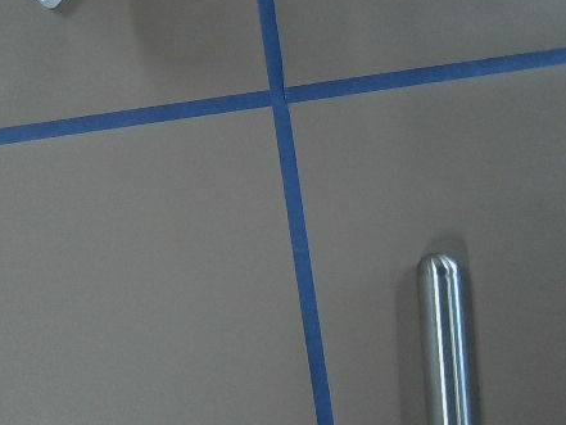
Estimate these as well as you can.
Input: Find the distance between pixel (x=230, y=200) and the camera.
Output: Somewhere near 35.9 centimeters.
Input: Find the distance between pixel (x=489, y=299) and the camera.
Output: Somewhere near 36.7 centimeters.
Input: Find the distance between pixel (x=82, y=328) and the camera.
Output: Somewhere near 35.4 centimeters.
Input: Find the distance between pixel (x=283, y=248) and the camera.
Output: Somewhere near 36.0 centimeters.
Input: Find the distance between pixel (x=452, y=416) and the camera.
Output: Somewhere near 35.6 centimeters.
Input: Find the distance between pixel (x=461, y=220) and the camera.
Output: Somewhere near 36.6 centimeters.
